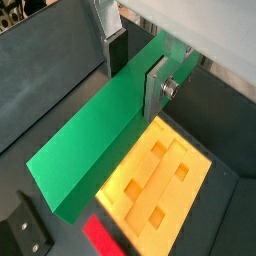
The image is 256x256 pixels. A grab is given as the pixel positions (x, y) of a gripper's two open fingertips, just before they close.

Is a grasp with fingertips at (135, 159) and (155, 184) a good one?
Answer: Yes

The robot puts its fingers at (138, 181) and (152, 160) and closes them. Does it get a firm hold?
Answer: No

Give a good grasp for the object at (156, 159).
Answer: [[137, 161], [155, 179]]

